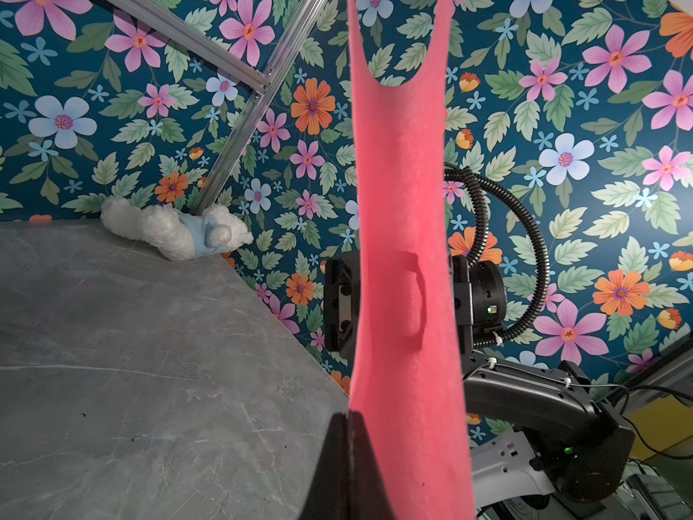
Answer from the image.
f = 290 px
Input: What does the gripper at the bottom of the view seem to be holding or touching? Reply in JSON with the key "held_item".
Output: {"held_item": "long pink item with a curved notch at its top"}
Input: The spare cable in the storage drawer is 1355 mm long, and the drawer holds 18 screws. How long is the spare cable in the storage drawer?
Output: The spare cable is 1355 mm long.
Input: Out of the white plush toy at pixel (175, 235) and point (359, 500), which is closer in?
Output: Point (359, 500).
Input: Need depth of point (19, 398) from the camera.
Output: 35.8 centimeters.
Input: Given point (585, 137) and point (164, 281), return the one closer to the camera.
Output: Point (585, 137).
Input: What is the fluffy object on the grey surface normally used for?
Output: It is normally used as a soft toy for playing or cuddling.
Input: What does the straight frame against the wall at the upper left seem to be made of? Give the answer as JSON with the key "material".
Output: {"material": "metal"}
